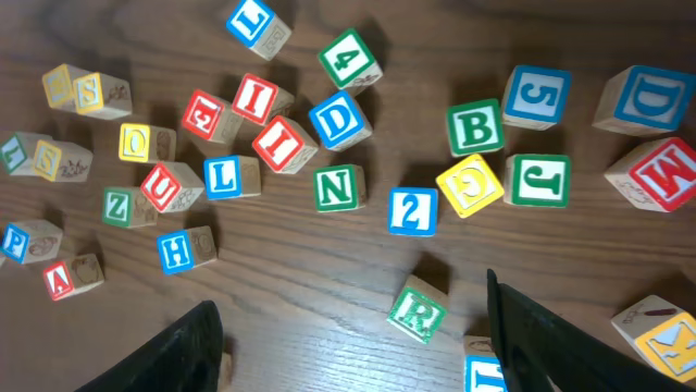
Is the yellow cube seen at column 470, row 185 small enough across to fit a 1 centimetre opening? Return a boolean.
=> False
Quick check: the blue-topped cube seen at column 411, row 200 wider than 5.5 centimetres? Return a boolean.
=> False
